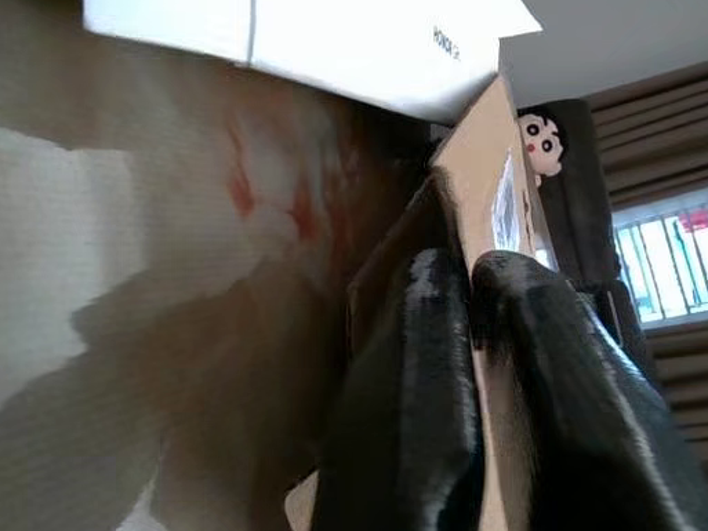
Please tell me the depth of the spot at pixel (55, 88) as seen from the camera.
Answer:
7.3 cm
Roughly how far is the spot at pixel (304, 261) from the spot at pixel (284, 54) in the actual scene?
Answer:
4.2 cm
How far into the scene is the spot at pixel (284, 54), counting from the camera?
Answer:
10.2 cm
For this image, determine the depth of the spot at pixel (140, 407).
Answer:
7.6 cm
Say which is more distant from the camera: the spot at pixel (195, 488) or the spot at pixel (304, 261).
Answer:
the spot at pixel (304, 261)
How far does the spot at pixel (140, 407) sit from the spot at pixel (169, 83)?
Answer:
5.0 cm
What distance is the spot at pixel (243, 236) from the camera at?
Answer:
10.2 cm
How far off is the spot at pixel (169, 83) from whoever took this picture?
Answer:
9.0 cm
